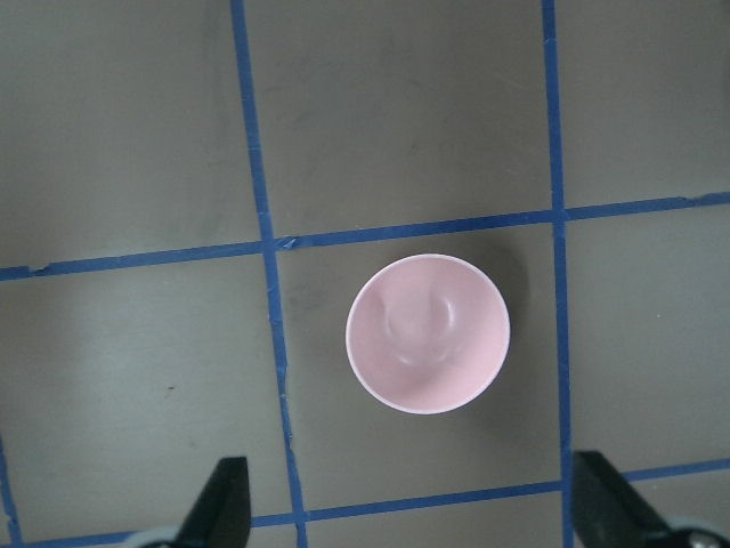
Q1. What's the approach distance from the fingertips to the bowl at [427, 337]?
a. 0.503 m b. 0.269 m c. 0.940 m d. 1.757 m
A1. b. 0.269 m

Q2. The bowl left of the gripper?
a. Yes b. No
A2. b. No

